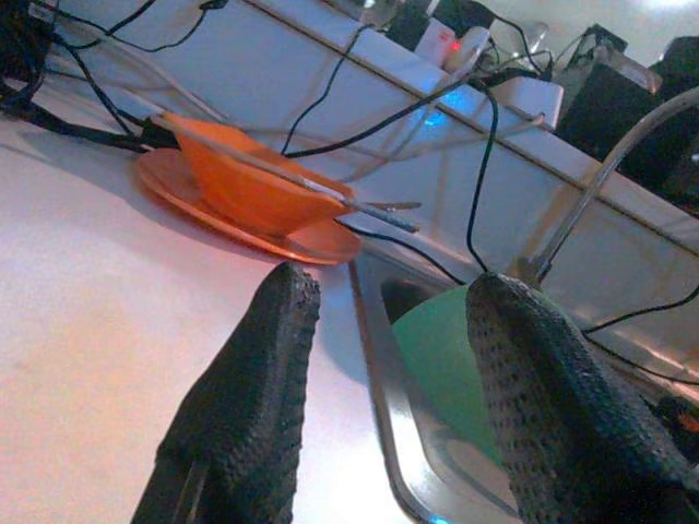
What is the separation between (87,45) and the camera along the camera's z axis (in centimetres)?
51.5

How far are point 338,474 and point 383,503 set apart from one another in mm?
22

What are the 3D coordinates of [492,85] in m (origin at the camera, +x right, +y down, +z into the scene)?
(0.190, -0.243, 0.582)

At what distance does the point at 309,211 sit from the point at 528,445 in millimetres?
321

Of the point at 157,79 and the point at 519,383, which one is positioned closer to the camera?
the point at 519,383

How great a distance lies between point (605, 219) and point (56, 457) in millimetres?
699

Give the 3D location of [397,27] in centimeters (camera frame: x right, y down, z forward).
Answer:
(6.4, -32.7, 59.3)

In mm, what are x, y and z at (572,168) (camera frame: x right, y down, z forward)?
(305, -136, 596)

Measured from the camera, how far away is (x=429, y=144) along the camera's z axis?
1.944ft

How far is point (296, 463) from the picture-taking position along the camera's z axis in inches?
2.96

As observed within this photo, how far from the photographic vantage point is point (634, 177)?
639 millimetres

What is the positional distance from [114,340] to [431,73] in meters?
0.494

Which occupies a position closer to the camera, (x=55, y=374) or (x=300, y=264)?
(x=55, y=374)

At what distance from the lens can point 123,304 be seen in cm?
21.7

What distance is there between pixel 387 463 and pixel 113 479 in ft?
0.377

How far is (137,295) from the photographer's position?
0.748 feet

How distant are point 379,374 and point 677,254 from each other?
0.622 meters

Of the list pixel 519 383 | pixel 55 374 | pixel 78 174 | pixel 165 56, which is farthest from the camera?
pixel 165 56

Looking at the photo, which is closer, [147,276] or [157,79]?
[147,276]

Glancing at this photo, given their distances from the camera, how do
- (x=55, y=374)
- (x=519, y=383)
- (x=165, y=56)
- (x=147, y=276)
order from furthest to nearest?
(x=165, y=56)
(x=147, y=276)
(x=55, y=374)
(x=519, y=383)

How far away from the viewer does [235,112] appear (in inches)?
21.84

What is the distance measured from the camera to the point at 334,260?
0.411 m

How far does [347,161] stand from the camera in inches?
23.47
